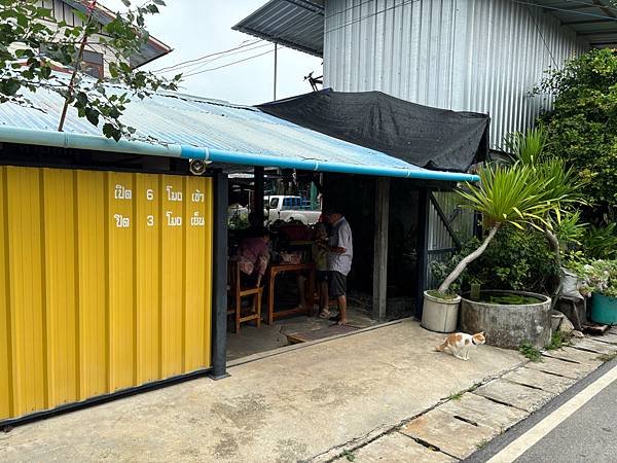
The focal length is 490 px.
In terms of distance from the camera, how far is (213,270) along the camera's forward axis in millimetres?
4645

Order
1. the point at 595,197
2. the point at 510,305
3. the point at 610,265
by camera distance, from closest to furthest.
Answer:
the point at 510,305 → the point at 610,265 → the point at 595,197

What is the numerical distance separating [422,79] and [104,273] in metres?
6.61

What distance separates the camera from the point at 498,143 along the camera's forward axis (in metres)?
9.09

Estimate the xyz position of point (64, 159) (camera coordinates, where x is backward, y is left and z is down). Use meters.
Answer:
(-3.85, 1.92, -0.56)

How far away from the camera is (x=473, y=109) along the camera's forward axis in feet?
27.9

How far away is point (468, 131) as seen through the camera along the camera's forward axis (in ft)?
22.8

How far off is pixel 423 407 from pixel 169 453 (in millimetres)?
2177

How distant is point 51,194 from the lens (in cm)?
361

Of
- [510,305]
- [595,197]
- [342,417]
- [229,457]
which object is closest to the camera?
[229,457]

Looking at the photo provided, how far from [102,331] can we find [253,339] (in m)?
2.53

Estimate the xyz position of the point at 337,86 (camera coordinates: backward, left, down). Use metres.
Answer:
(-9.93, -0.60, -2.94)

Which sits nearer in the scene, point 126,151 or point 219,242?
point 126,151

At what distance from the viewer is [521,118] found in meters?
9.73

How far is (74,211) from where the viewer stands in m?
3.73

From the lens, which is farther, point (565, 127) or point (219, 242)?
point (565, 127)

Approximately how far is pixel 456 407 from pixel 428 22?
263 inches

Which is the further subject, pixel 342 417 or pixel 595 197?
pixel 595 197

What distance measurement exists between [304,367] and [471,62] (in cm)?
608

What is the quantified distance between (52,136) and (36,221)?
732 mm

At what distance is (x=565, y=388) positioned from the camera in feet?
16.0

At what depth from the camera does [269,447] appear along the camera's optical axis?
351 centimetres

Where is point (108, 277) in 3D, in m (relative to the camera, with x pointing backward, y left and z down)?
(-3.94, 1.61, 0.37)
